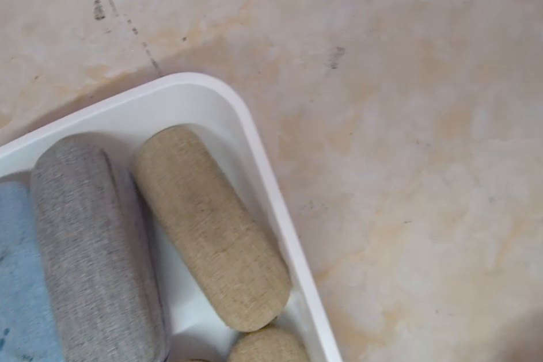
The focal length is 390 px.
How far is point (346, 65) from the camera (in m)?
0.342
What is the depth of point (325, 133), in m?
0.333
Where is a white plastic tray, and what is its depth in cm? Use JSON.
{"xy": [98, 111], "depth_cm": 28.1}
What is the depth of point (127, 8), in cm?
39.3
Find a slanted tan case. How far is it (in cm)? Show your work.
Position in the image: (209, 233)
Opposite edges: (152, 135), (274, 319)
Size in the image = sqrt((274 - 152)^2 + (319 - 135)^2) = 221 px
Physical size: about 16.4 cm
Depth = focal length * physical size / size in the image = 390 * 16.4 / 221 = 28.9 cm
